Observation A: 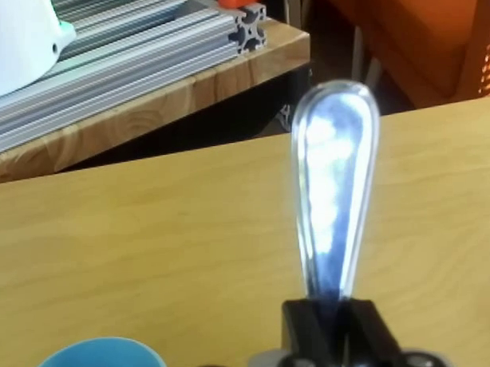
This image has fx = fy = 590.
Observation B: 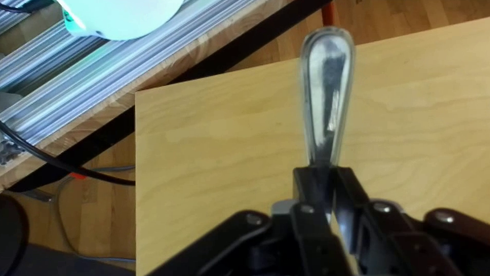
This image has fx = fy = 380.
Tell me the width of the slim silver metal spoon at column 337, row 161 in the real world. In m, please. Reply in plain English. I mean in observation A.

A gripper closing on the slim silver metal spoon at column 337, row 161 needs an opening of about 0.020 m.

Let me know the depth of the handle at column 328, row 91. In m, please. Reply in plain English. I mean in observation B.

From where the picture was taken, the handle at column 328, row 91 is about 0.160 m away.

